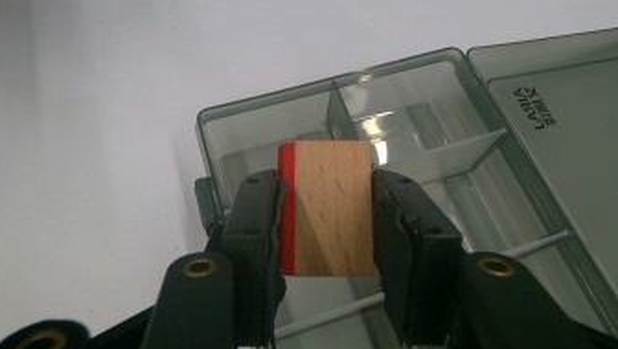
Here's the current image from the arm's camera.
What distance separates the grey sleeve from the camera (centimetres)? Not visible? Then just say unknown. unknown
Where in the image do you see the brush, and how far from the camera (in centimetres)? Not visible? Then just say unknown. unknown
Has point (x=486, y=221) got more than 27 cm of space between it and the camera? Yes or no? No.
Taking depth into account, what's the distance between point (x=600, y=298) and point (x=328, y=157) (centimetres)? About 13.2 cm.
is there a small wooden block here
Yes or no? Yes.
